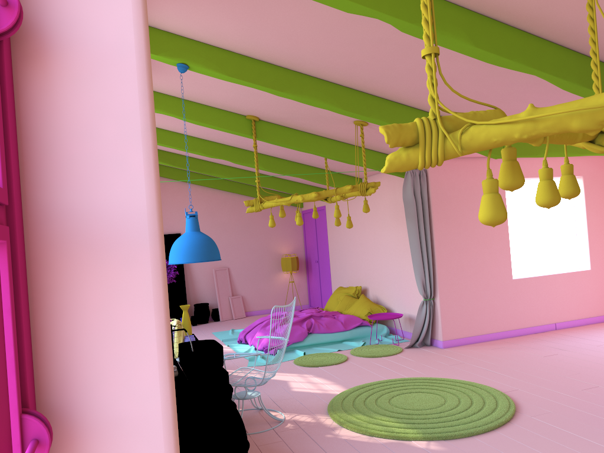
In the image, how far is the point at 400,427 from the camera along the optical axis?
4806 millimetres

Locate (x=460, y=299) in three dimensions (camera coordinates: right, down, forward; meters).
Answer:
(2.47, 1.04, 8.16)

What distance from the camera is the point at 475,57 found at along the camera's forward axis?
13.3 ft

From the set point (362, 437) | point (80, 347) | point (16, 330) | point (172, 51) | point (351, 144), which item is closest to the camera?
point (16, 330)

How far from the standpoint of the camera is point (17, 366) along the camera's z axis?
2.26 feet

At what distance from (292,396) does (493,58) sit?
4.22m

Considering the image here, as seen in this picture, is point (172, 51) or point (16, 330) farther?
point (172, 51)

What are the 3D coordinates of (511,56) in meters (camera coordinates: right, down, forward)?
(1.61, -1.35, 4.02)

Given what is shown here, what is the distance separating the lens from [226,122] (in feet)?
24.2

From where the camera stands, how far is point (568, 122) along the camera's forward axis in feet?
5.53

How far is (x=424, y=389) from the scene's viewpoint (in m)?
5.87

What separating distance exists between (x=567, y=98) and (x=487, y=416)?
3.17 m

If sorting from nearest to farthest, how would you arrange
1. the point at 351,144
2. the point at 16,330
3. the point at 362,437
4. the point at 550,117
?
the point at 16,330, the point at 550,117, the point at 362,437, the point at 351,144

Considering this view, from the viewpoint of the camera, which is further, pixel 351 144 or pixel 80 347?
pixel 351 144

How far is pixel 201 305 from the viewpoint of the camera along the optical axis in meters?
12.4

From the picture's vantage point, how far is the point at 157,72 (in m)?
6.37

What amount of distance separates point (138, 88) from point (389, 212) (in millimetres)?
8696

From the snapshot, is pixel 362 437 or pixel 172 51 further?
pixel 172 51

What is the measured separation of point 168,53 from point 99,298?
4855 mm

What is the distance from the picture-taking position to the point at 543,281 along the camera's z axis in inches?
343

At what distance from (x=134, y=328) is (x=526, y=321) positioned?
8787 mm

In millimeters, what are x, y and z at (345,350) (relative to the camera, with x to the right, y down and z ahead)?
(697, 1899, 8408)

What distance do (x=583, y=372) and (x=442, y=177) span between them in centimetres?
336
